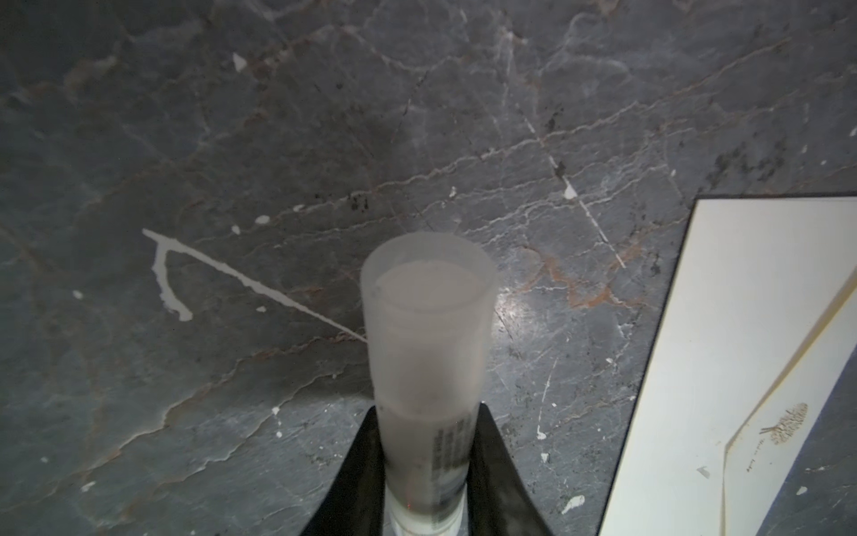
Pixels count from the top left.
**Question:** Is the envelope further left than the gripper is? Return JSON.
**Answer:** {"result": false}

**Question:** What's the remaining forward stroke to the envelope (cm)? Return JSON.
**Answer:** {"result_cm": 4}

